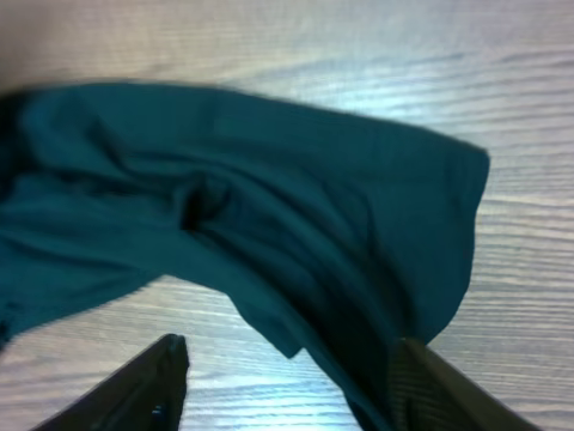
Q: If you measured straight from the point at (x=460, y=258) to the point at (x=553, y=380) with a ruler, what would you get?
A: Approximately 4.7 in
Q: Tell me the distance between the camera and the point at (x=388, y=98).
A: Approximately 13.0 in
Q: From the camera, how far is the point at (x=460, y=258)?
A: Approximately 12.5 in
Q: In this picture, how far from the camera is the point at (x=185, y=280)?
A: Approximately 14.1 in
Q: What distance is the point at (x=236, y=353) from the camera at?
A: Approximately 13.7 in
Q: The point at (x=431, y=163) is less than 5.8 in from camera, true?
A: No
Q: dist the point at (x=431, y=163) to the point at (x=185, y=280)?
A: Approximately 9.4 in
